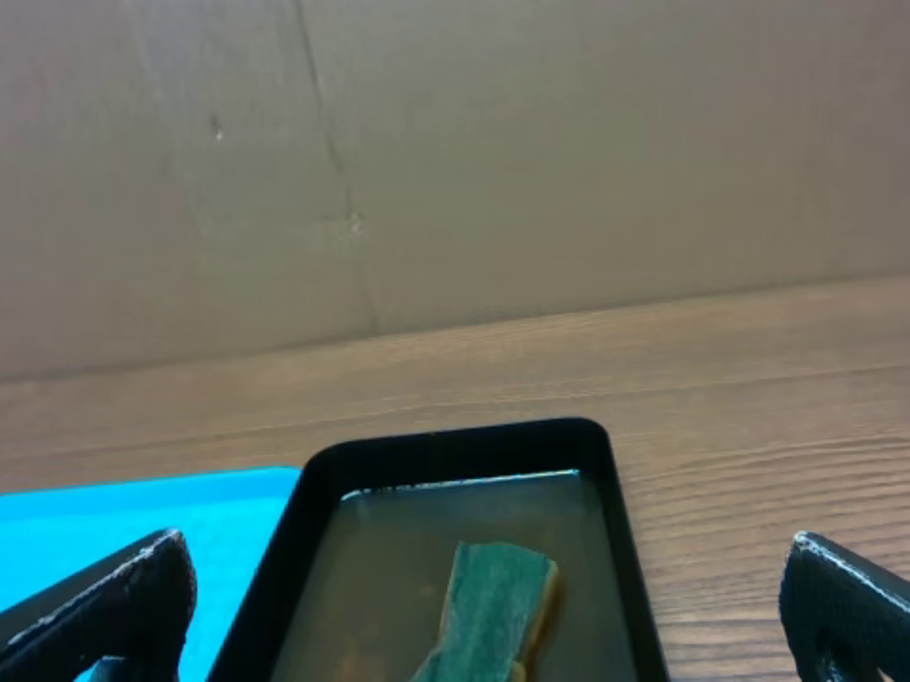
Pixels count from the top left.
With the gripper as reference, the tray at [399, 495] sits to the left.
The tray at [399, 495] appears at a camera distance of 40 cm.
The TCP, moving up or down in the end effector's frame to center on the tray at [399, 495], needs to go 19 cm down.
